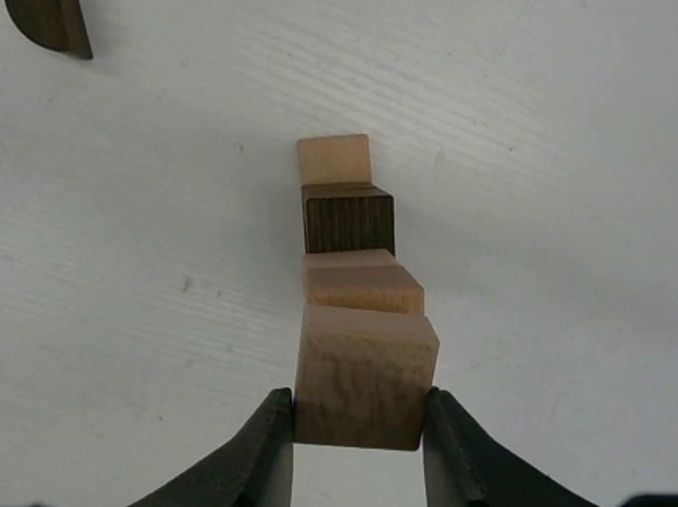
(1) Tell me if the tan cube near (366, 362) would slide into a 2 centimeters opening without touching the sides. Yes or no?
Solution: no
(2) If you stretched a string from the dark brown block near (346, 216) straight to the tan cube near (366, 362), how long would it be (centimetres)? A rough figure will do. Digits only.
Solution: 8
(3) Which one is more in the foreground, the tan cube near (366, 362) or the dark brown block near (346, 216)?
Solution: tan cube
